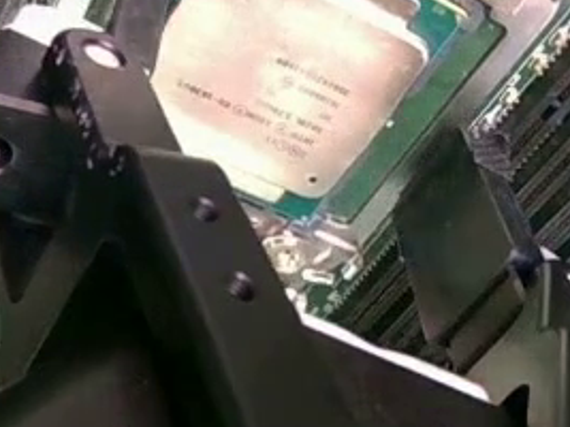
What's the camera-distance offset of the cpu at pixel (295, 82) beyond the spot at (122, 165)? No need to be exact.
5 cm

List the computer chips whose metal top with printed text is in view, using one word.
CPU

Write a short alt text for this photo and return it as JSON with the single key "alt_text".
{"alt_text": "Close-up of a metal-topped CPU on a green circuit board, with black gripper parts in the foreground."}

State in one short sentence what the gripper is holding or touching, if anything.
The gripper doesn't appear to be holding anything.

